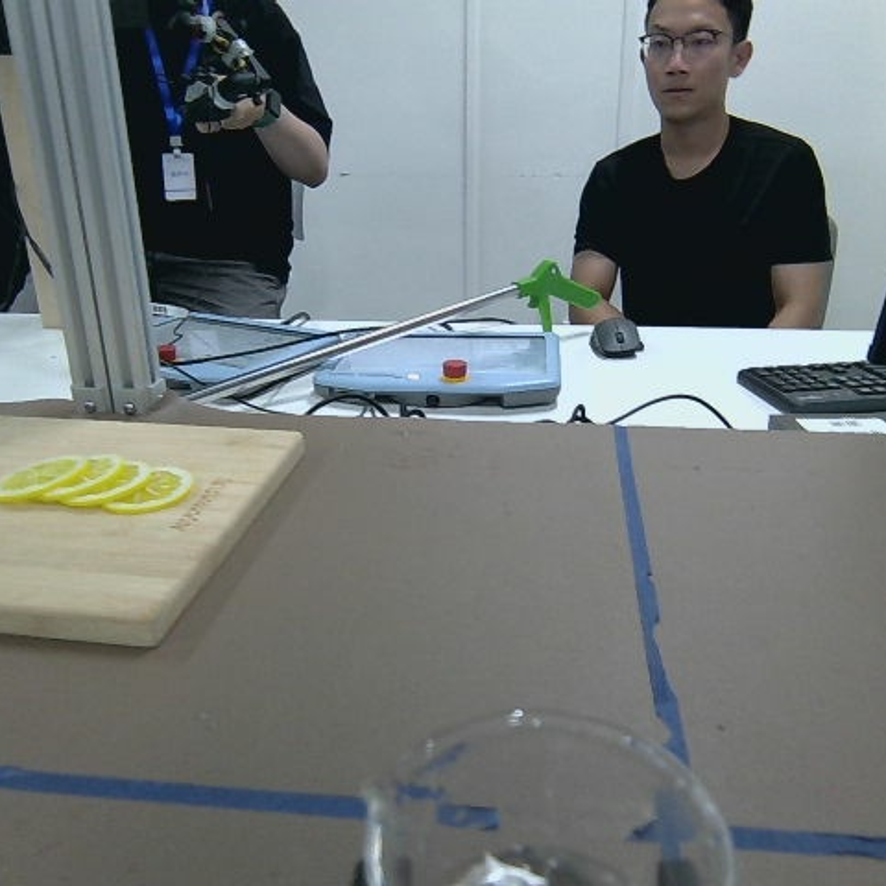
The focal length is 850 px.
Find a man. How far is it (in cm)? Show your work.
Location: (704, 213)
Opposite edges: (601, 160), (819, 165)
Span in the image = √((819 − 601)² + (165 − 160)²) = 218 px
Physical span ≈ 40.1 cm
Depth = focal length × physical span ÷ span in the image = 850 × 40.1 ÷ 218 = 156.4 cm
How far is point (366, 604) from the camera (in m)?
0.445
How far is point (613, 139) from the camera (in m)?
2.360
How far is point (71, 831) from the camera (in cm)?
30.9
